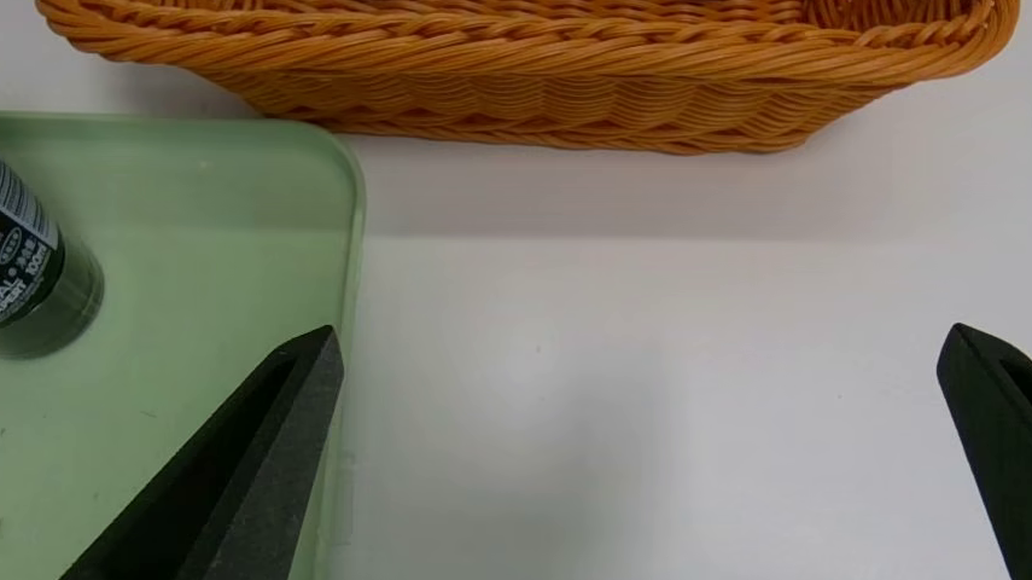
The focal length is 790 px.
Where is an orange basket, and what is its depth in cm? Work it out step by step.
Location: (529, 48)
Edges: (80, 48), (1000, 48)
Apparent size = 1000 − 80 = 920 px
Real size ≈ 27.0 cm
Depth = focal length × real size / apparent size = 790 × 27.0 / 920 = 23.2 cm
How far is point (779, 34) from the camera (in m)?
0.230
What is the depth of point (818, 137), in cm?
32.5
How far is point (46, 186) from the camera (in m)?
0.294
